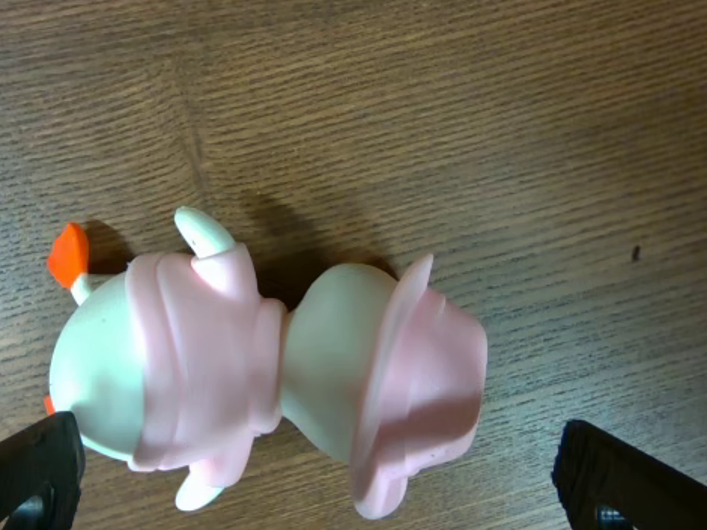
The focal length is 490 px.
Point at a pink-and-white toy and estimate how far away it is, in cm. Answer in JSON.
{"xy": [190, 363], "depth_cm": 10.8}
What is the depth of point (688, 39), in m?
0.160
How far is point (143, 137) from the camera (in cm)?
14.1
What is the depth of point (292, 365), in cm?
11.7
